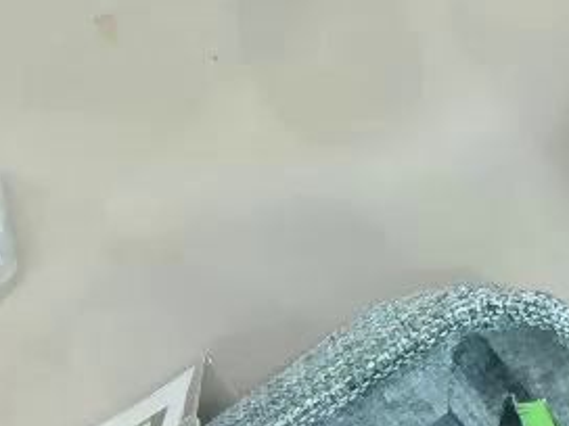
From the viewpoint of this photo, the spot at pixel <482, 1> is 25.5 cm away.
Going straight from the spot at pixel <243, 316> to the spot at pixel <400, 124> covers 8.3 cm.
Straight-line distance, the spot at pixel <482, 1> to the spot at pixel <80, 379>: 19.4 cm.
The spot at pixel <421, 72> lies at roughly 25.5 cm from the camera.
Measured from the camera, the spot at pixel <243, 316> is 25.0 cm away.
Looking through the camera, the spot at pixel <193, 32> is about 26.6 cm away.
